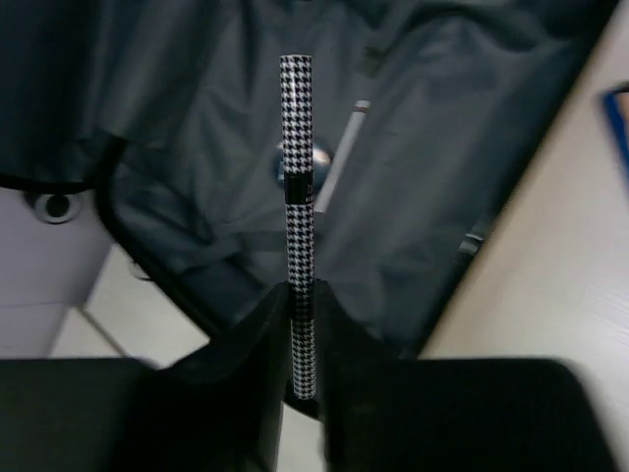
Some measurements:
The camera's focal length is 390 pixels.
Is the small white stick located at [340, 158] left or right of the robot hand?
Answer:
right
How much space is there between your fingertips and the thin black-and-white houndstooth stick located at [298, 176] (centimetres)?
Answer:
4.5 cm
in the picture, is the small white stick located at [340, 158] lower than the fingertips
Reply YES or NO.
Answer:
NO
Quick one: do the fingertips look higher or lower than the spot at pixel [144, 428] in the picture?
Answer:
higher
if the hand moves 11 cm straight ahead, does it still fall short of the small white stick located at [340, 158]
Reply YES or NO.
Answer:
YES
